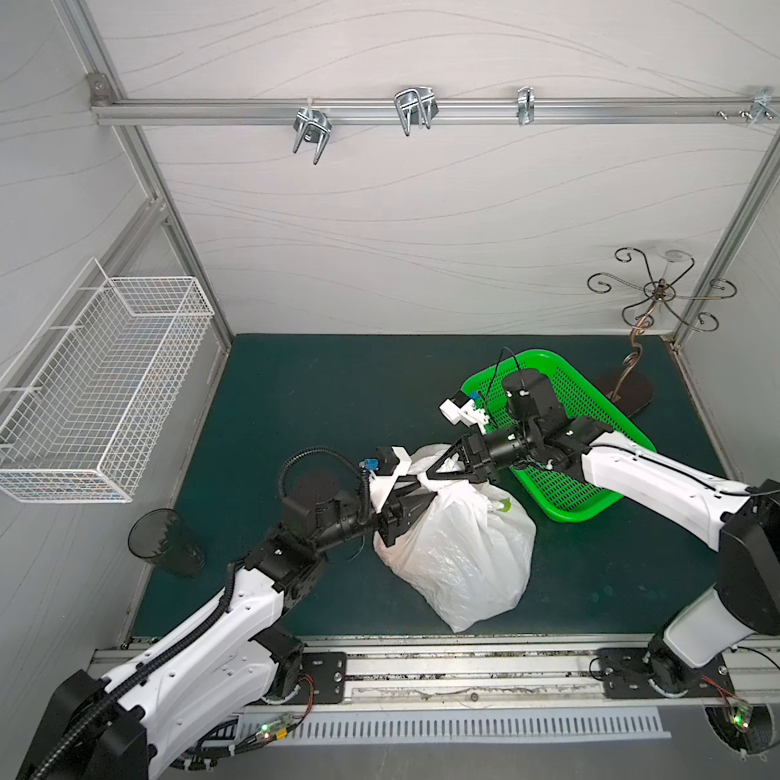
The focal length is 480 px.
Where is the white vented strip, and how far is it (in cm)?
(656, 725), 71.5 cm
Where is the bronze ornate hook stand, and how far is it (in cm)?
(626, 389), 107.2 cm
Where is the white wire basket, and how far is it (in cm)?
(77, 415), 69.2 cm
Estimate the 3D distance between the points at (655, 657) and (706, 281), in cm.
84.1
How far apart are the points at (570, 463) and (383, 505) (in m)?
0.260
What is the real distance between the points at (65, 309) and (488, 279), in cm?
82.4
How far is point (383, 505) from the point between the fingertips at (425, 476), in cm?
9.0
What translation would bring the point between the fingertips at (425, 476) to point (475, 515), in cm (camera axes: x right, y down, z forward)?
7.4, 5.1, -3.3
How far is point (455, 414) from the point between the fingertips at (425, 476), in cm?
10.7
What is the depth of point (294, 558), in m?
0.603
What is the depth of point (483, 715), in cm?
72.1
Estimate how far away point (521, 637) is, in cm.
81.6
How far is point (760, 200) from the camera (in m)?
0.952
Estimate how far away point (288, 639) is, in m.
0.673
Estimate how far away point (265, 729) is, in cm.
69.4
